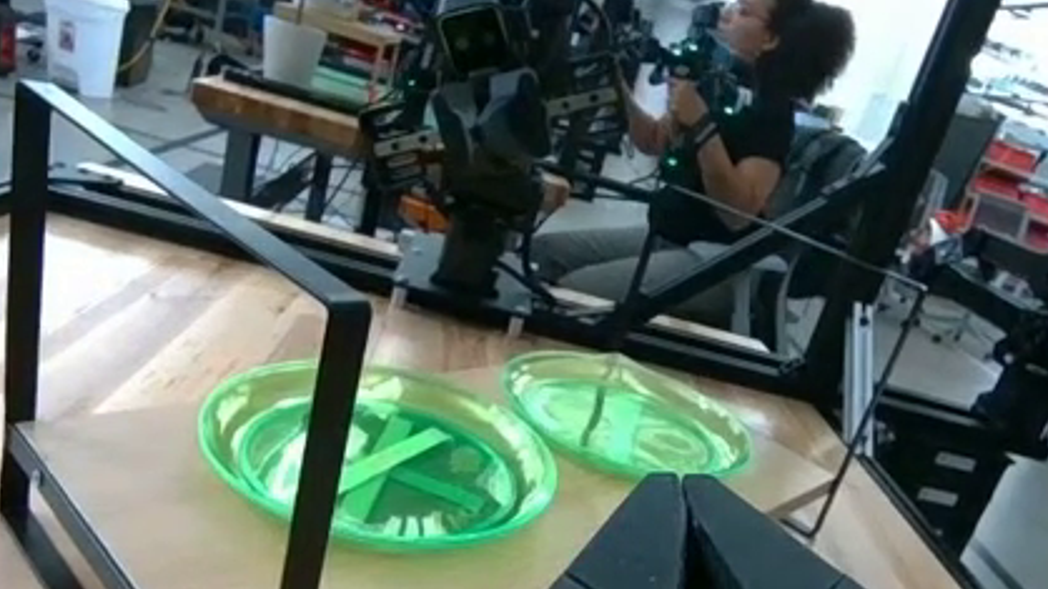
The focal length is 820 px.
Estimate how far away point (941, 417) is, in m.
0.869
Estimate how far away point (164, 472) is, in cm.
33.3
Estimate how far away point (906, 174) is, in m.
0.741
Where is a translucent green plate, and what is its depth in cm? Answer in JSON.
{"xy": [613, 412], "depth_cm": 53.1}
